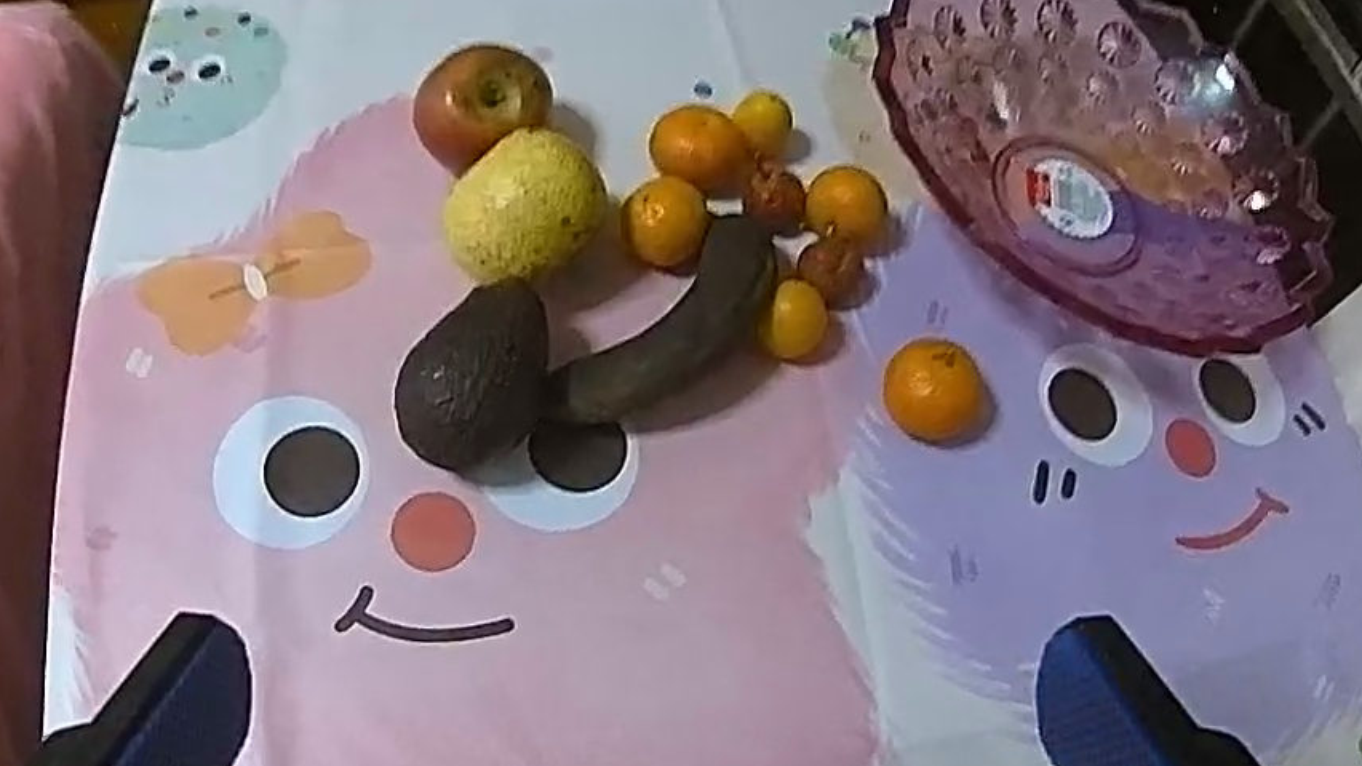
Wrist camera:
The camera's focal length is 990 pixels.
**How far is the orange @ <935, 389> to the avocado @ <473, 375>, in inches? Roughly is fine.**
Close to 8 in.

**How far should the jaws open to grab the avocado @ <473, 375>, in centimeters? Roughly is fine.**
7 cm wide.

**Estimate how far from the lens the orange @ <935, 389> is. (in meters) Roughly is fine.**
Looks like 0.41 m.

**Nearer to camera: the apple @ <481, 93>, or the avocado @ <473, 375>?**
The avocado sits closer.

